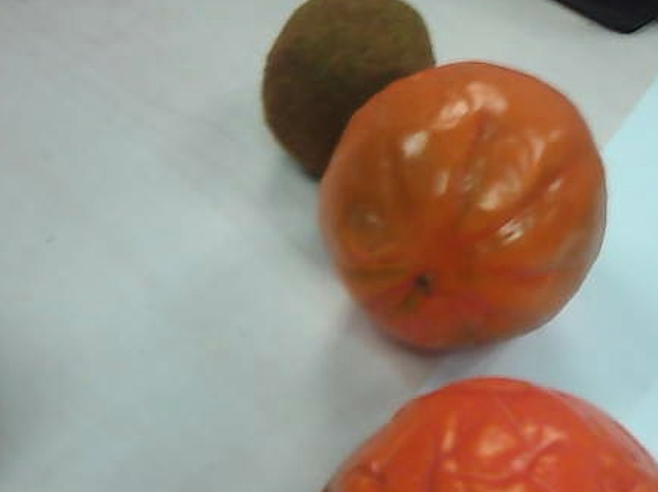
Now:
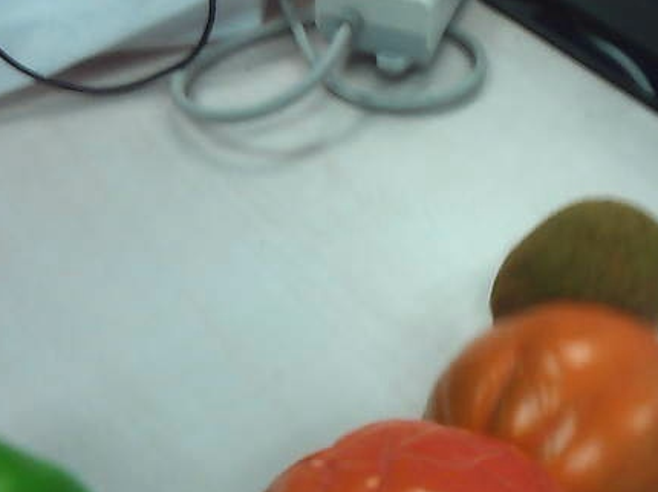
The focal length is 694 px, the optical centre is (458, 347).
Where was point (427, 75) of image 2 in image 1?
out of view
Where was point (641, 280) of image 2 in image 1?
[389, 40]
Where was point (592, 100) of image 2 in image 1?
out of view
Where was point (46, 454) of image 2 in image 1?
out of view
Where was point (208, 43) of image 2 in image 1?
out of view
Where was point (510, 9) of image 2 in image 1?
out of view
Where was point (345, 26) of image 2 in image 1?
out of view
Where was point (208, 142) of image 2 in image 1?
out of view
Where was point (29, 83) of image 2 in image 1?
out of view
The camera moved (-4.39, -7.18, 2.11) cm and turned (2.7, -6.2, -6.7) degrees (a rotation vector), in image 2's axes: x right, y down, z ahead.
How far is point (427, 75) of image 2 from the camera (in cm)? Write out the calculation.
In image 1: out of view, so can't triangulate
Depth ~ 36.5 cm
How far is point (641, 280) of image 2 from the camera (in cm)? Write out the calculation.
In image 1: (389, 40)
Lens distortion: small
Without the rotation = (389, 40) rotated by (-2.7, 6.2, 6.7) degrees = (498, 77)
Shift in y = 77 - 280 = -203 px
Pixels from centre = 77 - 347 = -270 px
Depth = (focal length * move down - pixels from centre * move ahead) / shift = (694 * (-7.18) - (-270) * 2.11) / (-203) = (-4982.92 - (-569.7)) / (-203) = -4413.22 / (-203) = 21.7 cm
